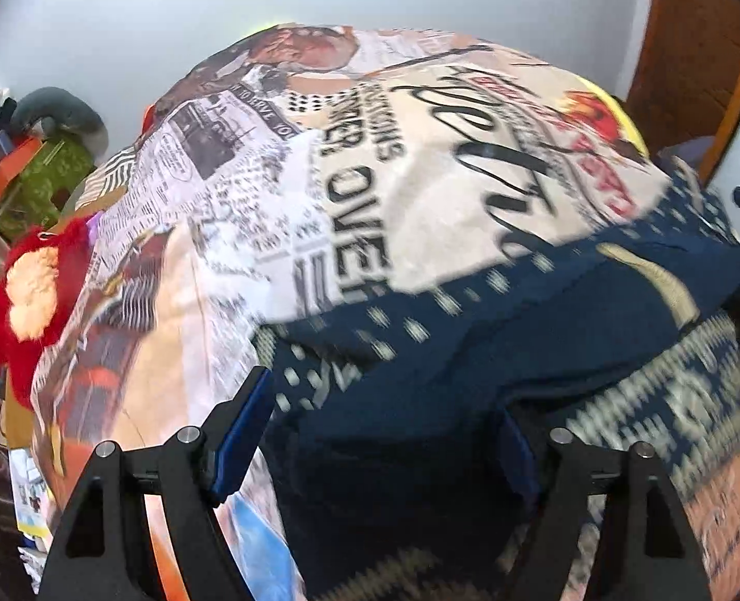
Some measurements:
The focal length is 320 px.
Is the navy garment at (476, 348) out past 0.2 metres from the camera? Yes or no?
No.

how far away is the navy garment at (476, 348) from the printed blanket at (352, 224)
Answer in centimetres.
13.9 centimetres.

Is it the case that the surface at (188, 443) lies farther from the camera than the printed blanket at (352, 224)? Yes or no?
No.

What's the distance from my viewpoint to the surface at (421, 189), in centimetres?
23.3 centimetres.

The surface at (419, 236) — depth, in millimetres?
231 millimetres.

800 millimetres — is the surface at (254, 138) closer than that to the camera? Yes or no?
Yes.

